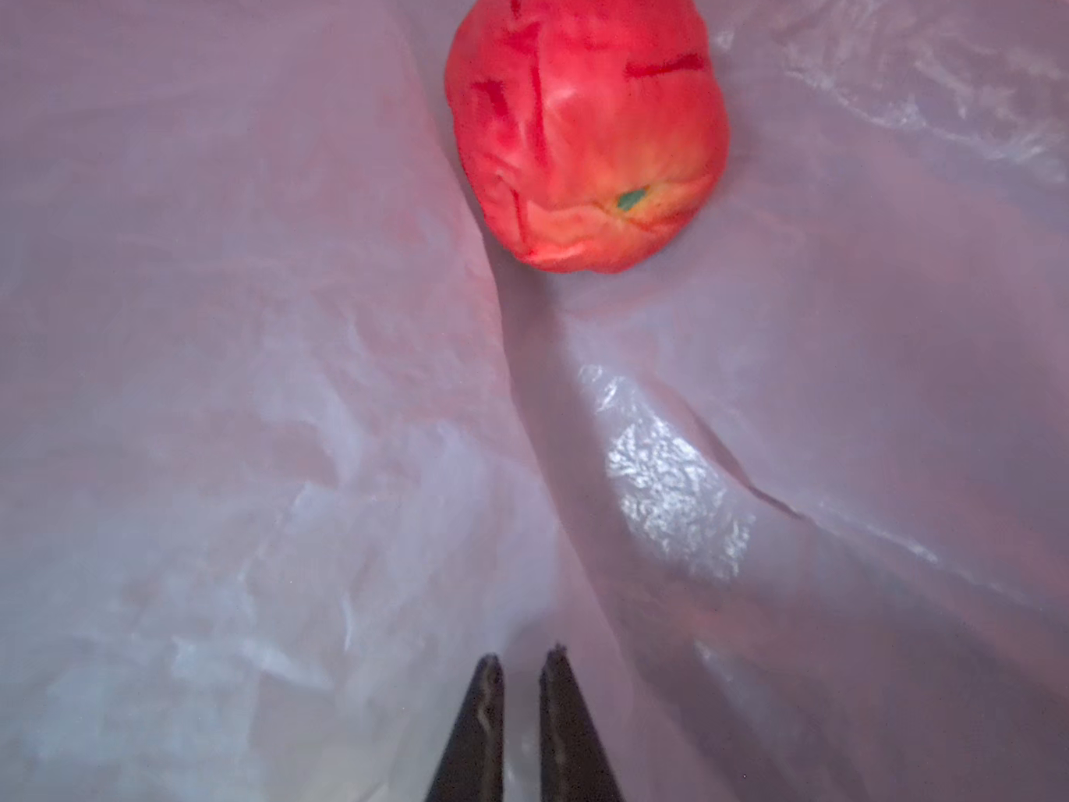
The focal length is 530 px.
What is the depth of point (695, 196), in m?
0.135
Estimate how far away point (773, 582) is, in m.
0.126
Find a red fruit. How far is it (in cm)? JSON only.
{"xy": [586, 101], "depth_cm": 11.7}
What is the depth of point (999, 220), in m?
0.141
